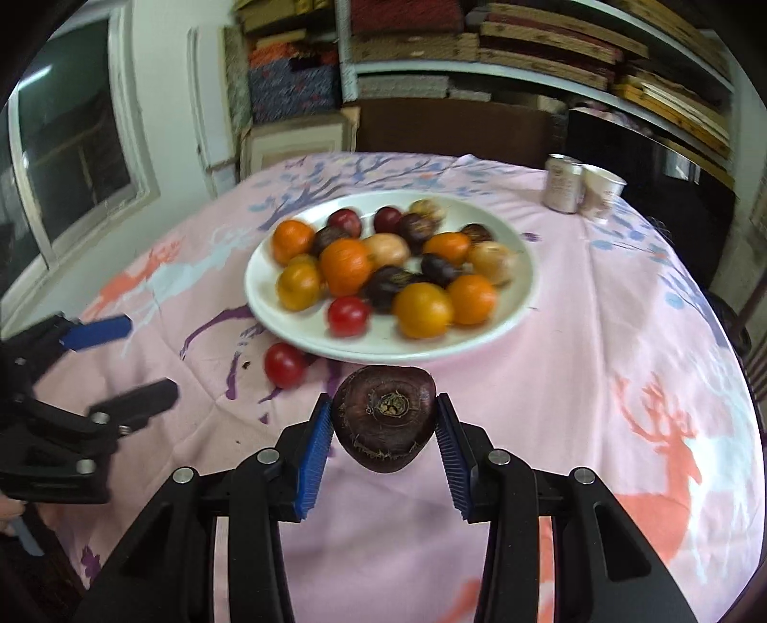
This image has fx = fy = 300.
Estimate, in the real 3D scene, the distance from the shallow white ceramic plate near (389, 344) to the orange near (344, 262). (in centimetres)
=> 7.1 centimetres
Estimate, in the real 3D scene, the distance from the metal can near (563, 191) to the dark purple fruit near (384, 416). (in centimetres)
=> 45.9 centimetres
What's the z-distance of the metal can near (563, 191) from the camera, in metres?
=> 0.370 metres
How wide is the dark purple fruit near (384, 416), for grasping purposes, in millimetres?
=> 40 millimetres
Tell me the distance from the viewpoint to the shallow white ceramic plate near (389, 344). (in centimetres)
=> 20.7 centimetres
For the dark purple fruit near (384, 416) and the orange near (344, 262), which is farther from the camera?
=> the orange
